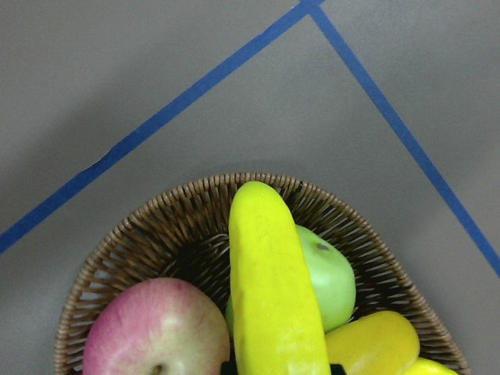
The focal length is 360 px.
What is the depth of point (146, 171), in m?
0.259
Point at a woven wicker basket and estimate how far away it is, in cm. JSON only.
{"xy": [174, 236], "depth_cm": 24.6}
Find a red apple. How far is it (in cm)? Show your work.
Location: (162, 327)
Endpoints: (92, 326), (226, 326)
Size in pixels = 226 - 92 = 134 px
Actual size ≈ 7.4 cm
Distance from the camera = focal length * actual size / size in pixels = 360 * 7.4 / 134 = 19.9 cm
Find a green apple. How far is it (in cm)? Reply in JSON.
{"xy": [330, 269], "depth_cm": 21.0}
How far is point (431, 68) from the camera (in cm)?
28.3
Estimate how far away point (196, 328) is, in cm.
19.1
